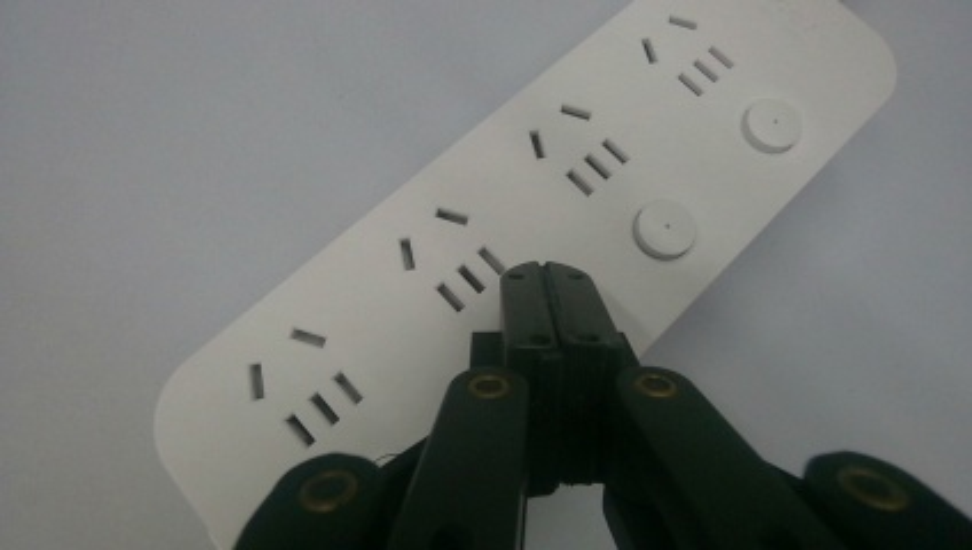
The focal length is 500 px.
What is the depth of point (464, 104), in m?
0.159
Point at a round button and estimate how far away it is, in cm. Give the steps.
Location: (665, 230)
Edges: (649, 202), (677, 258)
Span in pixels = √((677 − 649)² + (258 − 202)²) = 63 px
Physical span ≈ 1.4 cm
Depth = focal length × physical span ÷ span in pixels = 500 × 1.4 ÷ 63 = 11.1 cm
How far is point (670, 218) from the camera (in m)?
0.116
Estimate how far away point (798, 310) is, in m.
0.147
